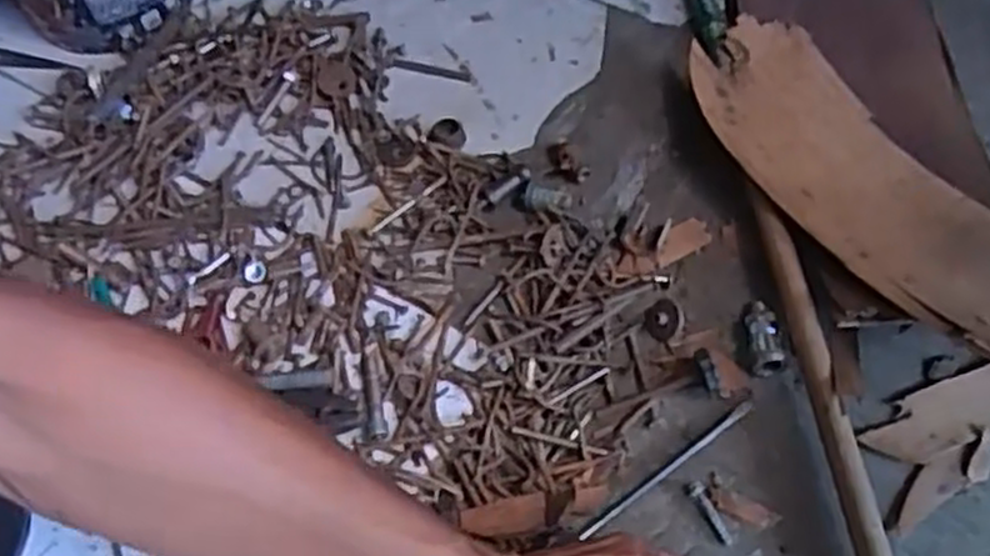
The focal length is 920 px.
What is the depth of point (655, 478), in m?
0.553
